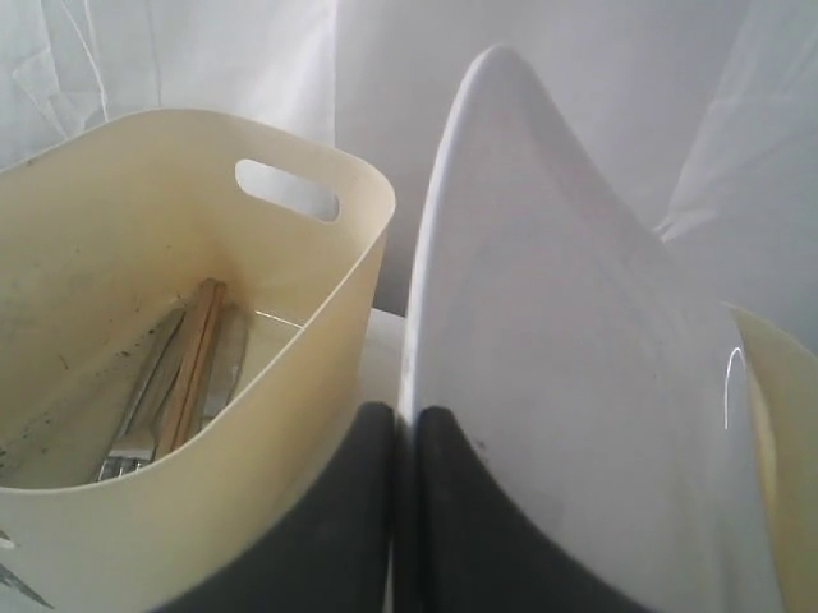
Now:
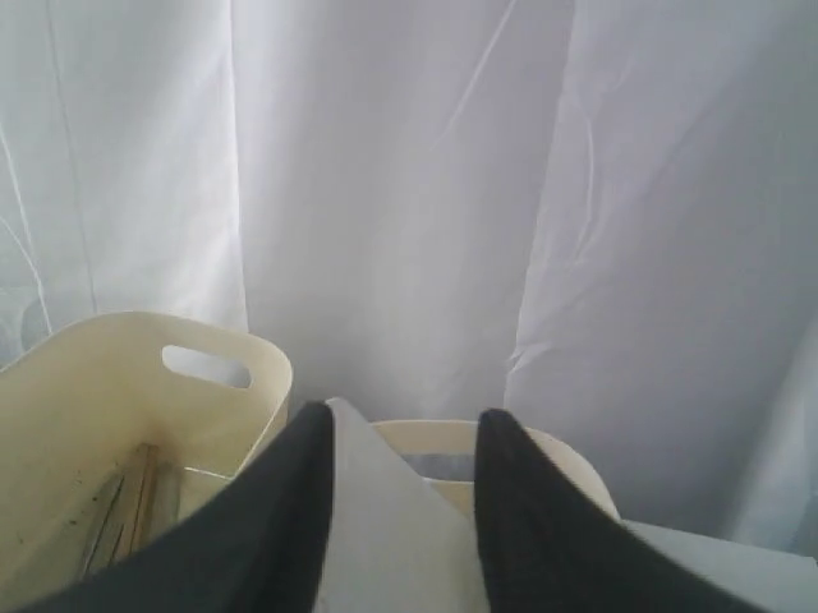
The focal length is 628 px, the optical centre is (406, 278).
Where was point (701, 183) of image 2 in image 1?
out of view
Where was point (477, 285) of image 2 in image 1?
[636, 121]
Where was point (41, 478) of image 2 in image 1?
[90, 293]
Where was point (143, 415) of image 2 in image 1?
[211, 244]
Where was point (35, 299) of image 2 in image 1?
[97, 108]
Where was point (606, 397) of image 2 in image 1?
[773, 288]
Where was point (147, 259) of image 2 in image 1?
[224, 64]
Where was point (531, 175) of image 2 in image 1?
out of view
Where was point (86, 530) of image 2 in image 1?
[140, 362]
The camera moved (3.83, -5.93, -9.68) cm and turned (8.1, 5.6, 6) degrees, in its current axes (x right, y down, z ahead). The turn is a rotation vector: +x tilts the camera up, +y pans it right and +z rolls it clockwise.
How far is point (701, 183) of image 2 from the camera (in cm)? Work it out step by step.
In image 1: out of view, so can't triangulate
Depth ~ 45.2 cm
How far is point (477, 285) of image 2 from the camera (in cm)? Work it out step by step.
In image 1: (636, 121)
Lens distortion: small
With the camera's turn undone = (636, 121) rotated by (-8.1, -5.6, -6) degrees = (552, 197)
Disparity in y = 197 - 285 = -88 px
Pixels from centre = 197 - 278 = -81 px
Depth = (focal length * move down - pixels from centre * move ahead) / disparity = (628 * (-5.93) - (-81) * (-9.68)) / (-88) = (-3724.04 - 784.08) / (-88) = -4508.12 / (-88) = 51.2 cm
